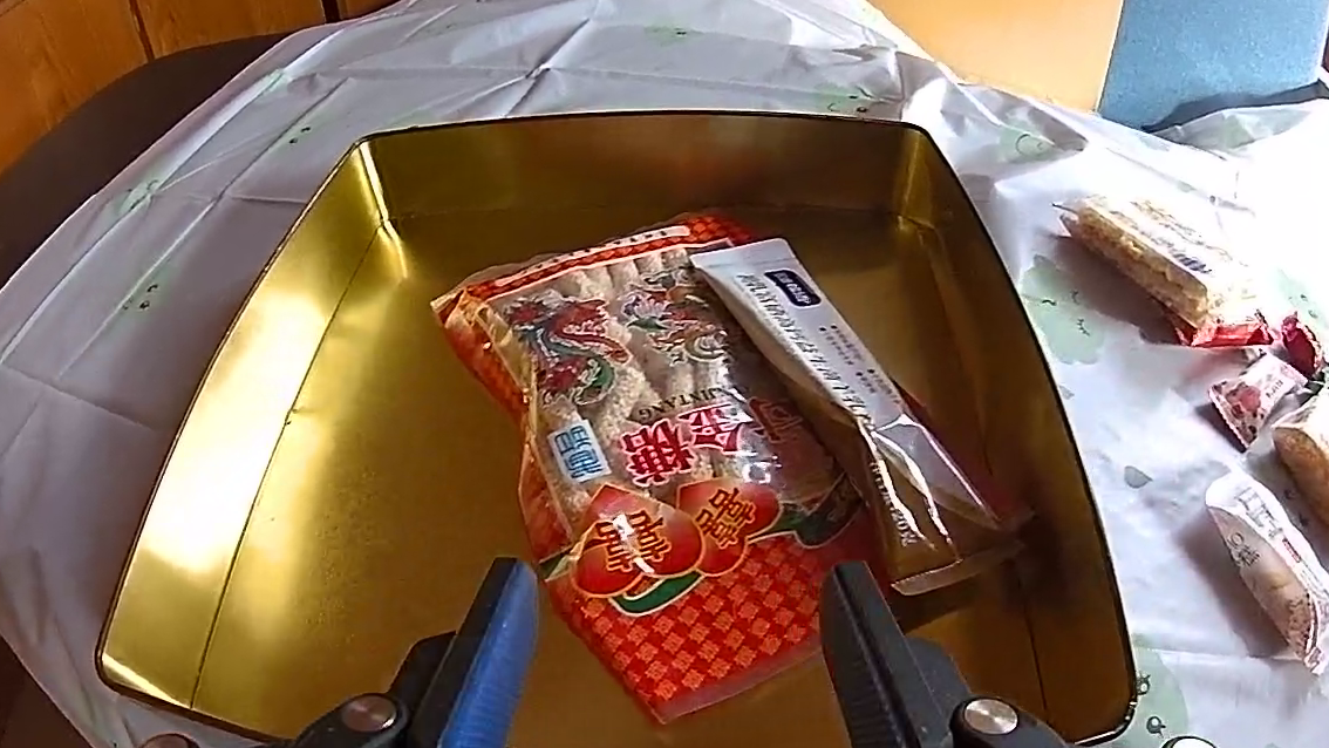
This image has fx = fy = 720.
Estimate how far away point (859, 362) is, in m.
0.248
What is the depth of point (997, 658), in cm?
19.4
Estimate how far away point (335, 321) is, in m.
0.301
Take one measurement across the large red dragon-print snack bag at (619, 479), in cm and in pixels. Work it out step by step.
True size ~ 9.9 cm
Edge pixels: (525, 520), (792, 405)
Size in the image = sqrt((792 - 525)**2 + (520 - 405)**2) = 291 px
